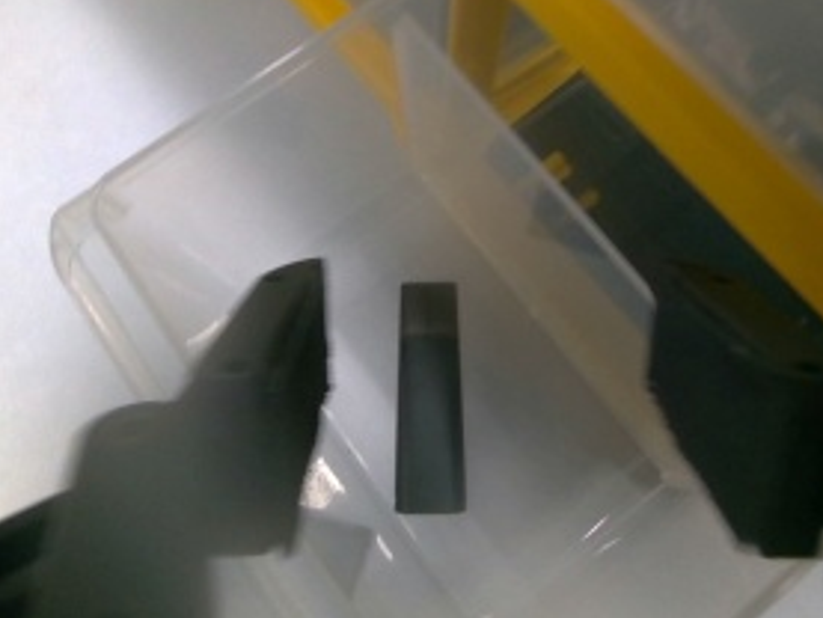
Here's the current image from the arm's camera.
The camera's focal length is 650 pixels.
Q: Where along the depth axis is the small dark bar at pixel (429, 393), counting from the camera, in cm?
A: The small dark bar at pixel (429, 393) sits about 17.2 cm away.
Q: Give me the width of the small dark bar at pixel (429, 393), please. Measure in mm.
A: Probably around 17 mm.
